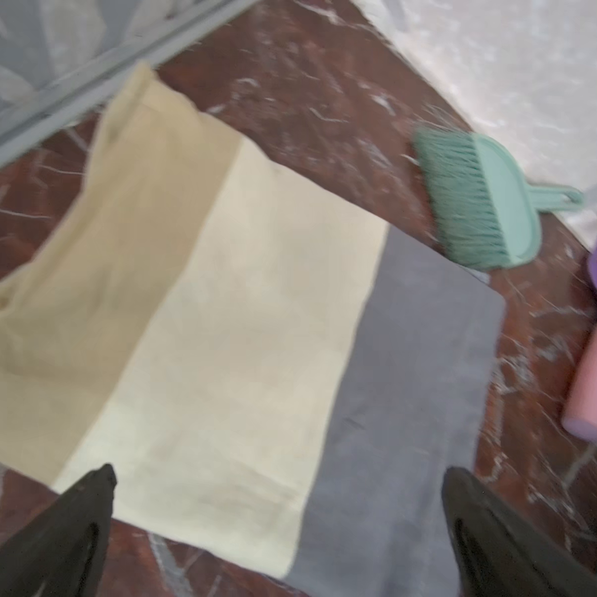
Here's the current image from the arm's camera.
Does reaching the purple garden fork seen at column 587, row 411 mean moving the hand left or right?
Right.
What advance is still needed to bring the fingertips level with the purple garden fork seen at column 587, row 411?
4.9in.
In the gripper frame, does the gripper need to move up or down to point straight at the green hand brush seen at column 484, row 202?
Up.
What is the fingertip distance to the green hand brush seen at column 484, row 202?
11.6in.
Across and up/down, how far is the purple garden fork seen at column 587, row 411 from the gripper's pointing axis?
9.3in right, then 3.9in down.
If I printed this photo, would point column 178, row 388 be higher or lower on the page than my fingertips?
Higher.
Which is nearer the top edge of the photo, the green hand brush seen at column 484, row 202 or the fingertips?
The green hand brush seen at column 484, row 202.
